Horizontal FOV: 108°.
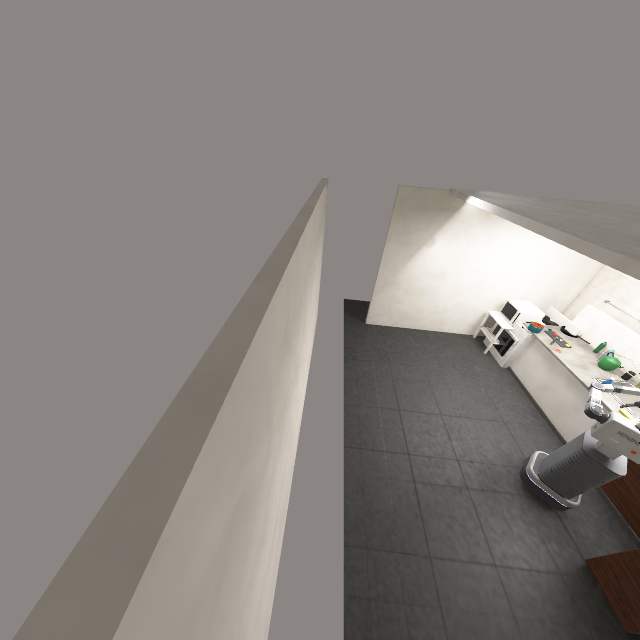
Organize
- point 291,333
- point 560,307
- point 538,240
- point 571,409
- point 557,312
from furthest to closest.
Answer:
1. point 560,307
2. point 557,312
3. point 538,240
4. point 571,409
5. point 291,333

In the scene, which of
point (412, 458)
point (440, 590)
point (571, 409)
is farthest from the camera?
point (571, 409)

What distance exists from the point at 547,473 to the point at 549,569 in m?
0.860

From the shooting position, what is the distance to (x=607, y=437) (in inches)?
86.85

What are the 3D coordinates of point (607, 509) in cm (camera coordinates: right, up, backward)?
(339.7, -223.9, -271.9)

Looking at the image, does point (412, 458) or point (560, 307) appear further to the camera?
point (560, 307)

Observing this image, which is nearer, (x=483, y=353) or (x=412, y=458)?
(x=412, y=458)

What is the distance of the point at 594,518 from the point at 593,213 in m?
3.473

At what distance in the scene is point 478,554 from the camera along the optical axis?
233.0cm

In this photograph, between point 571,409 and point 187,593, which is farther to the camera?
point 571,409

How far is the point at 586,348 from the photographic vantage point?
3.665m

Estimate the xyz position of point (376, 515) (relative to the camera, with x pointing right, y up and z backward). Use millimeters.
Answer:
(619, -2142, -2520)

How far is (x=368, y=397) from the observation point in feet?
12.157

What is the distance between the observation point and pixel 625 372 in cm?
326.2

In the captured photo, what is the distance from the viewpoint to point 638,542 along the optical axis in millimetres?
2466

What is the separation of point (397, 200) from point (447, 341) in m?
3.087

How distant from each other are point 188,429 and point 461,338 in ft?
18.859

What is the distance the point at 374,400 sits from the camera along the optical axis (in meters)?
3.669

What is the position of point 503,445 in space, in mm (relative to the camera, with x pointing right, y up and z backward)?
(2584, -1767, -3240)

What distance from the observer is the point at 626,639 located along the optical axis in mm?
1974

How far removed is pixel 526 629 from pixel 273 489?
2.744 metres

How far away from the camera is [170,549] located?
0.333 metres

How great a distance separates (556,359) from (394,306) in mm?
2628
